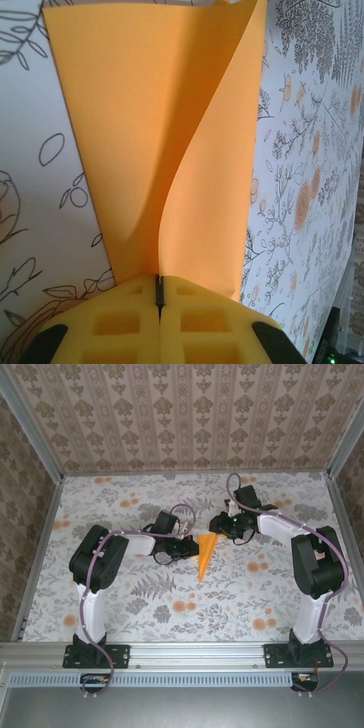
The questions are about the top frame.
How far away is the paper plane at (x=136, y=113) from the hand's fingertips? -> Approximately 55 mm
